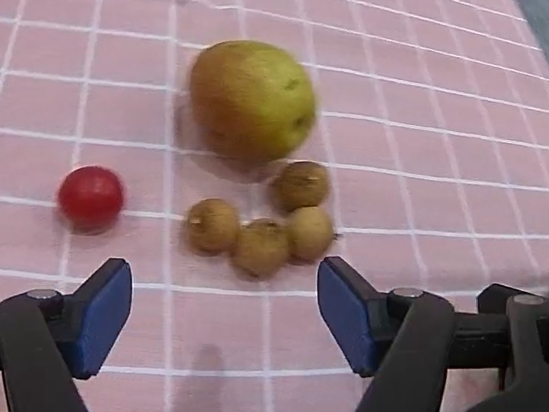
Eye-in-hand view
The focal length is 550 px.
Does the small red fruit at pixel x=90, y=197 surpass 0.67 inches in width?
yes
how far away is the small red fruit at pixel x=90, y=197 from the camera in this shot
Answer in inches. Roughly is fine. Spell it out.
ten inches
